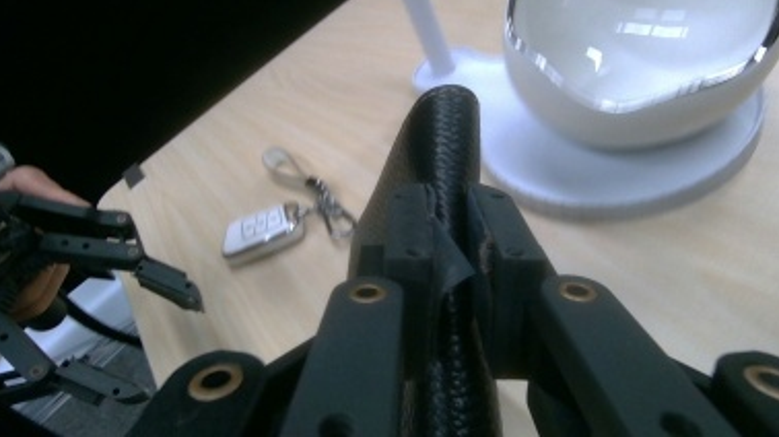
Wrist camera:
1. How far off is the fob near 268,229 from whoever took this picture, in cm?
33.3 cm
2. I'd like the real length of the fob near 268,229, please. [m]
0.065 m
